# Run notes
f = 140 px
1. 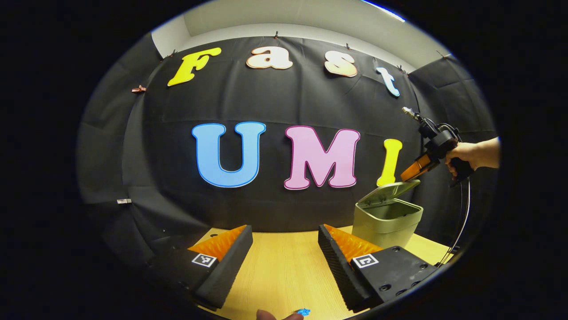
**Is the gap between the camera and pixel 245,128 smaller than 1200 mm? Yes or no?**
Yes.

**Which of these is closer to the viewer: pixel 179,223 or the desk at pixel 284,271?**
The desk at pixel 284,271 is nearer.

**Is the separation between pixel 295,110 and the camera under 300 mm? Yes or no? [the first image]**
No.

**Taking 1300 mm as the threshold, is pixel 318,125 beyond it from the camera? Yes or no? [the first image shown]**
No.

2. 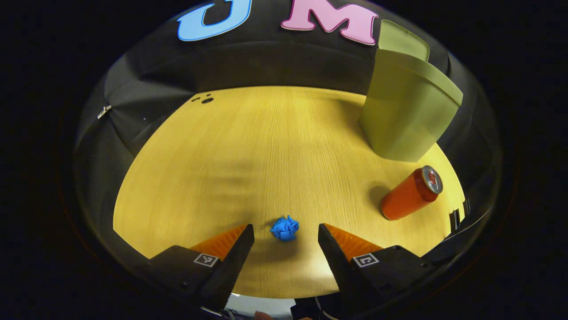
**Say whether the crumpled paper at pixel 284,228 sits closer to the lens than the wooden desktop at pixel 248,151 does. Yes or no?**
Yes.

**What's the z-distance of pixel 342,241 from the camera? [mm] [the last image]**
Somewhere near 97 mm.

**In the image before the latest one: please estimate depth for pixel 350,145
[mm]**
The camera is 589 mm from pixel 350,145.

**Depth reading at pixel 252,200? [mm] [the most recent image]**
It's roughly 206 mm from the lens.

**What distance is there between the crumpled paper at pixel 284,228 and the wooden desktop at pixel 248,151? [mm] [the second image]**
Around 176 mm, point to point.

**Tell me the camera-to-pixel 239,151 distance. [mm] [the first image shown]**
Its depth is about 526 mm.

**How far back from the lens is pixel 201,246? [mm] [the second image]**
80 mm from the camera.

